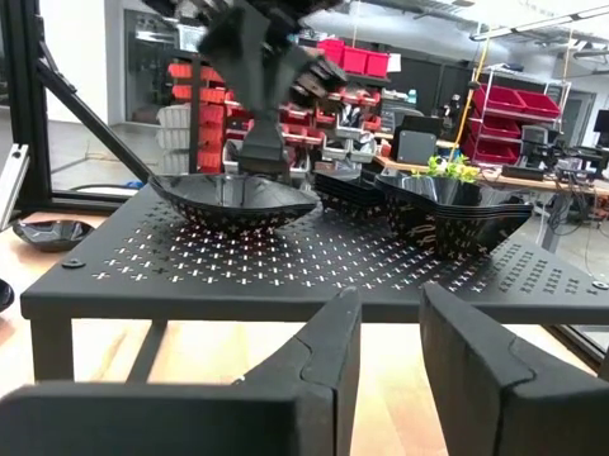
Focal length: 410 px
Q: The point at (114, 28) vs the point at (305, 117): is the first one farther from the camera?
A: yes
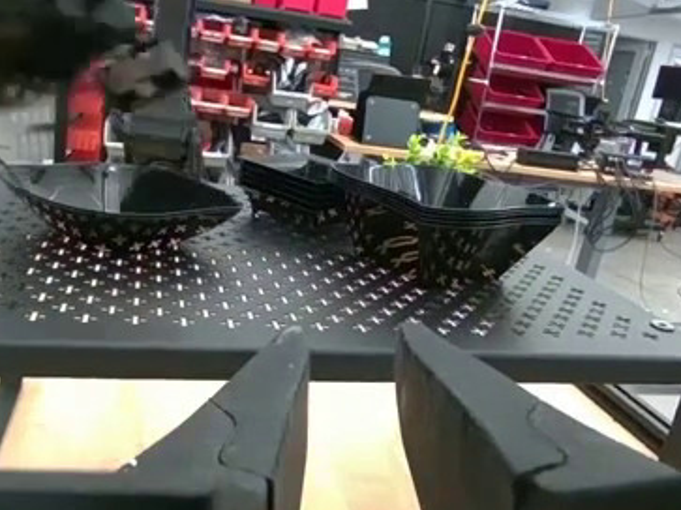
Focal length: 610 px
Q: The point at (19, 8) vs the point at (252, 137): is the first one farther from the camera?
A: no
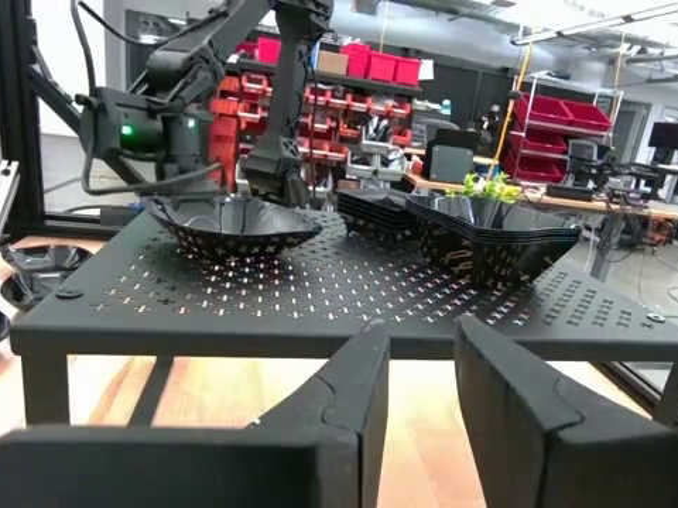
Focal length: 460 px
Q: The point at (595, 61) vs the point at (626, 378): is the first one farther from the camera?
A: yes
